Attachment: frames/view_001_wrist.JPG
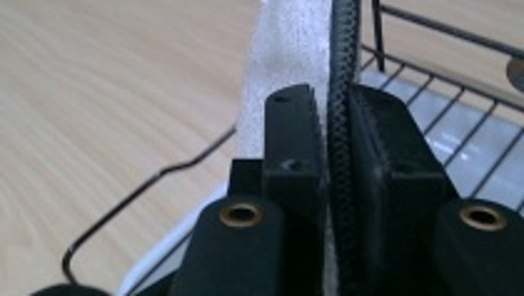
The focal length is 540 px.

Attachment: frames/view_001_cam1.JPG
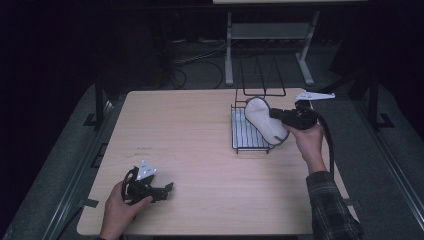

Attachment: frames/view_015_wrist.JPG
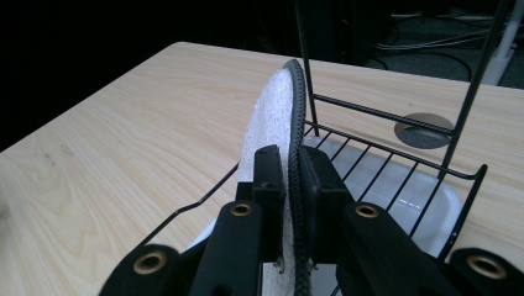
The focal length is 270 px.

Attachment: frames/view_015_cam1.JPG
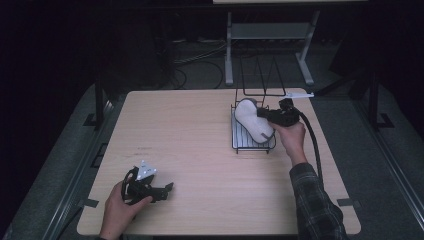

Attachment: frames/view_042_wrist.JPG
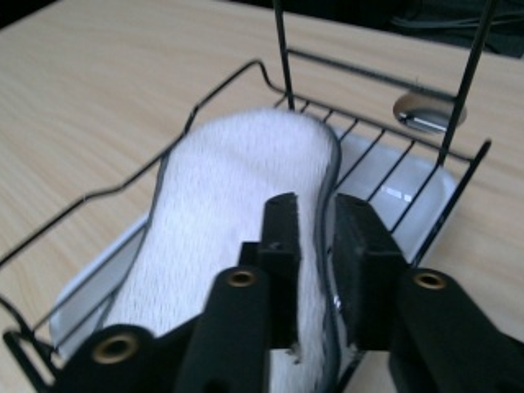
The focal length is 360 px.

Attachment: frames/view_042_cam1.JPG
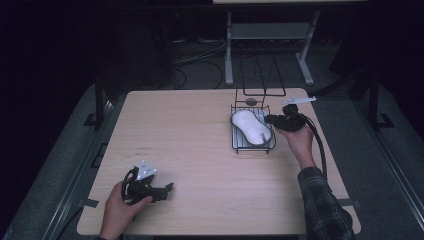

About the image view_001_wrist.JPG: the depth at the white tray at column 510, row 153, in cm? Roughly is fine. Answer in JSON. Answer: {"answer_cm": 25}
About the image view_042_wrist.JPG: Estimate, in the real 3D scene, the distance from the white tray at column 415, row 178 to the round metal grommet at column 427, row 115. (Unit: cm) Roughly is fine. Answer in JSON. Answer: {"answer_cm": 8}
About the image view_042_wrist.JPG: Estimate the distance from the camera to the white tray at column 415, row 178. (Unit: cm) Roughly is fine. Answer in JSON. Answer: {"answer_cm": 18}
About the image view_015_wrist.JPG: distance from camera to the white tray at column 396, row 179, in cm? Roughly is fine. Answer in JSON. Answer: {"answer_cm": 19}
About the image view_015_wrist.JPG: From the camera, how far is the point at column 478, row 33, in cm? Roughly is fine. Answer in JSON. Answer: {"answer_cm": 123}
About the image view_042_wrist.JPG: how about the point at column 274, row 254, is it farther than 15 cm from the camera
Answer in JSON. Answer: {"answer": false}
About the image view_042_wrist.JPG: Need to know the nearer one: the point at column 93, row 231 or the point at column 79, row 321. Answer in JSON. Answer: {"answer": "point at column 79, row 321"}
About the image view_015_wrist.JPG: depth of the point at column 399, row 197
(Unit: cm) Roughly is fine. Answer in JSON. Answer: {"answer_cm": 18}
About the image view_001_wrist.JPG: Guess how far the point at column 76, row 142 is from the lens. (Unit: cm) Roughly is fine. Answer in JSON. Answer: {"answer_cm": 35}
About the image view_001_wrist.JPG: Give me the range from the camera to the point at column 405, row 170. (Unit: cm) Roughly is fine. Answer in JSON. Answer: {"answer_cm": 7}
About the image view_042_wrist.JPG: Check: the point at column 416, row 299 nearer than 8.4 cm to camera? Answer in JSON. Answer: {"answer": true}
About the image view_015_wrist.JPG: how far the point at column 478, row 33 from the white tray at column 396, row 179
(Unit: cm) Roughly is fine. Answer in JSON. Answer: {"answer_cm": 149}
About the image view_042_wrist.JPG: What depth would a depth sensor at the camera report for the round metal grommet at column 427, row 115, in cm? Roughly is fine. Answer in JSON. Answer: {"answer_cm": 24}
